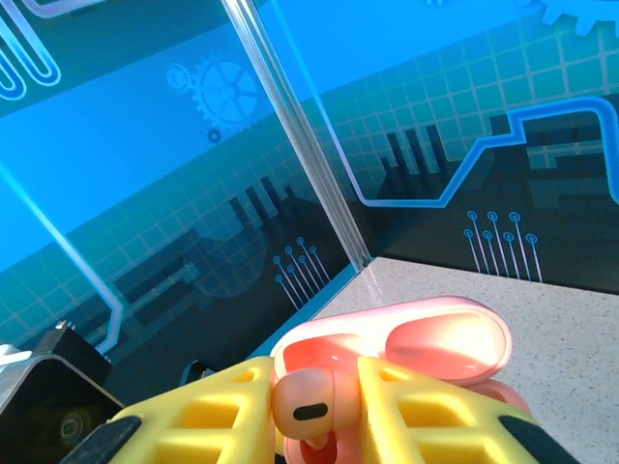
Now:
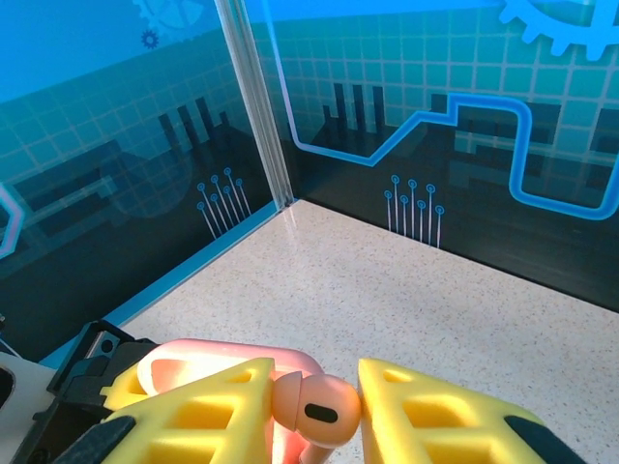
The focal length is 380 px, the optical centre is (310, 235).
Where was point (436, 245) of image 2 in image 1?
[538, 279]
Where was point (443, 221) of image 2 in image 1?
[539, 251]
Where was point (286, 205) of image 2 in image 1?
[364, 265]
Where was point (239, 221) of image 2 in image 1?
[319, 289]
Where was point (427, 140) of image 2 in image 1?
[497, 166]
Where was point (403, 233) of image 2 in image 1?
[496, 272]
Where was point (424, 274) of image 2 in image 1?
[530, 314]
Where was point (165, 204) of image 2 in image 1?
[245, 281]
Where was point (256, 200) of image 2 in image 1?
[333, 265]
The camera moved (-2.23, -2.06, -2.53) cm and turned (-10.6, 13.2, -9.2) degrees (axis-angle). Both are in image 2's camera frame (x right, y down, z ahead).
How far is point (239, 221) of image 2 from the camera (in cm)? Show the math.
Same point in image 1: (319, 289)
Lens distortion: small
With the camera's turn undone = (319, 289) rotated by (10.6, -13.2, 9.2) degrees = (228, 212)
Shift in x = 228 - 239 = -11 px
Pixels from centre = 228 - 310 = -82 px
Depth = (focal length * move right - pixels from centre * move ahead) / shift = (380 * (-2.23) - (-82) * (-2.53)) / (-11) = (-847.4 - 207.46) / (-11) = -1054.86 / (-11) = 95.9 cm
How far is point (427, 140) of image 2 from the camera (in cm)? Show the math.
Same point in image 1: (497, 166)
Lens distortion: small
With the camera's turn undone = (497, 166) rotated by (10.6, -13.2, 9.2) degrees = (417, 123)
Shift in y = 123 - 140 = -17 px
Pixels from centre = 123 - 235 = -112 px
Depth = (focal length * move down - pixels from centre * move ahead) / shift = (380 * (-2.06) - (-112) * (-2.53)) / (-17) = (-782.8 - 283.36) / (-17) = -1066.16 / (-17) = 62.7 cm
